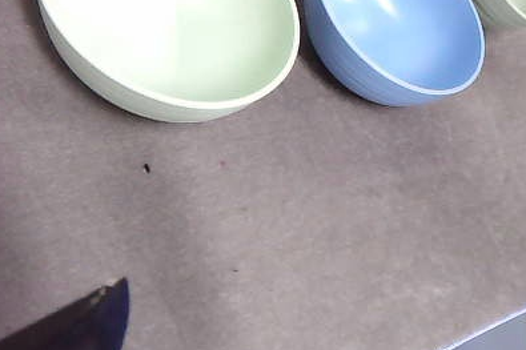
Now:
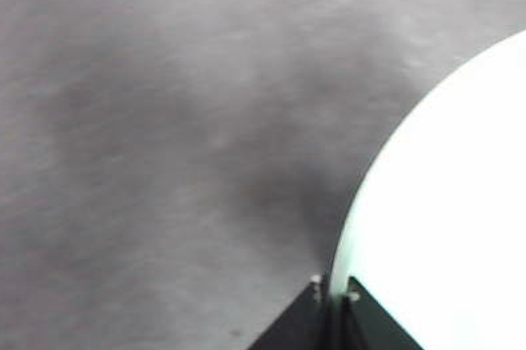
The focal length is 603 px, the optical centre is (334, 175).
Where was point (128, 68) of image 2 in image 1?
out of view
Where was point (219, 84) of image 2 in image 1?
out of view
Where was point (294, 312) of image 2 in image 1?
on the gripper
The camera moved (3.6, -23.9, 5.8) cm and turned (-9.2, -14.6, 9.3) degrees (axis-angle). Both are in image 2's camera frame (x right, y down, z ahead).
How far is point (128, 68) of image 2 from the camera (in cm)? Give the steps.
Match in image 1: out of view, so can't triangulate
Depth ~ 35.0 cm
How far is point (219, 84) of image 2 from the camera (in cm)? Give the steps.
Match in image 1: out of view, so can't triangulate
Depth ~ 35.9 cm
